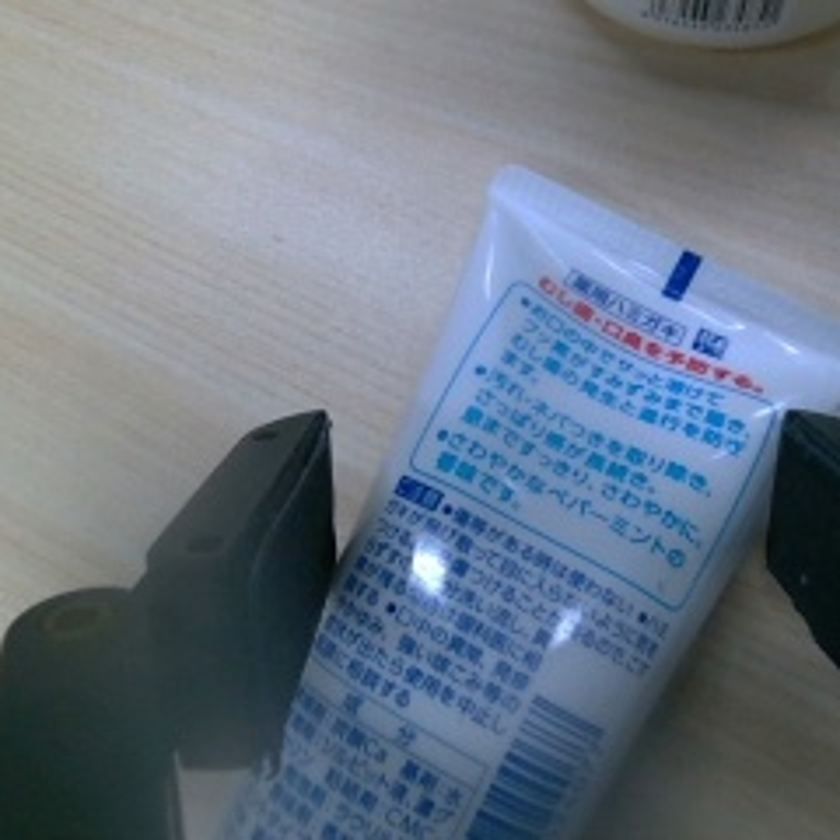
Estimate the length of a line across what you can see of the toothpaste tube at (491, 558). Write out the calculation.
True size ≈ 4.6 cm
Edges: (373, 500), (684, 654)
Apparent size = sqrt((684 - 373)^2 + (654 - 500)^2) = 347 px
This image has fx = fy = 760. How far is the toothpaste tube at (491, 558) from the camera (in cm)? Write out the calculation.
Distance from the camera = focal length * true size / apparent size = 760 * 4.6 / 347 = 10.1 cm
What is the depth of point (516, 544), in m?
0.10
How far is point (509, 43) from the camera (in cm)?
13.2
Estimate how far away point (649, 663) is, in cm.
9.6
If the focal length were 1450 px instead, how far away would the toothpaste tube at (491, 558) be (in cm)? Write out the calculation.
Distance from the camera = focal length * true size / apparent size = 1450 * 4.6 / 347 = 19.2 cm
